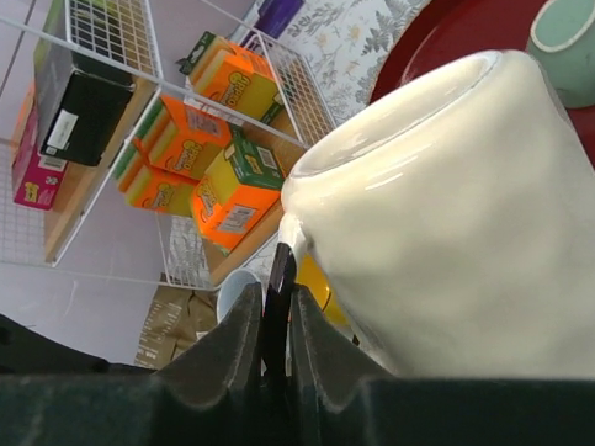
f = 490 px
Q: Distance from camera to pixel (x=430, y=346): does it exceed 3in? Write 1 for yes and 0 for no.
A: 1
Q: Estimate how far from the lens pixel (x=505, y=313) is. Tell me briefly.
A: Around 5.9in.
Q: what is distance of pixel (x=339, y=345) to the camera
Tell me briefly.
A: 3.7in, roughly.
